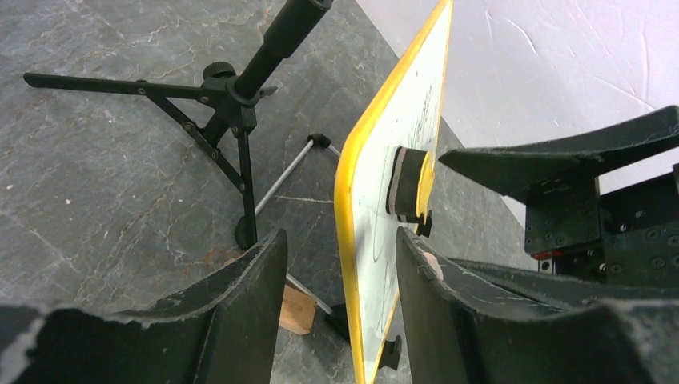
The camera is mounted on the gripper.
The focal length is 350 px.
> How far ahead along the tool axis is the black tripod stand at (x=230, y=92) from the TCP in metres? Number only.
0.108
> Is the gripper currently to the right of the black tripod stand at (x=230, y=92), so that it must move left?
Yep
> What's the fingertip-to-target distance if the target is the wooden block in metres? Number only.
0.127
